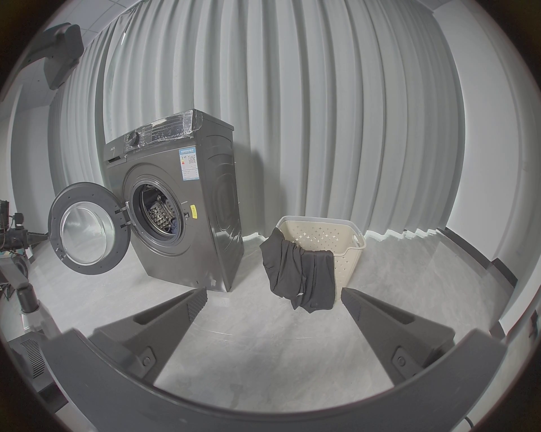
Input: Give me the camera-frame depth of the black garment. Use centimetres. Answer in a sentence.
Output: Looking through the camera, the black garment is about 54.7 centimetres away.
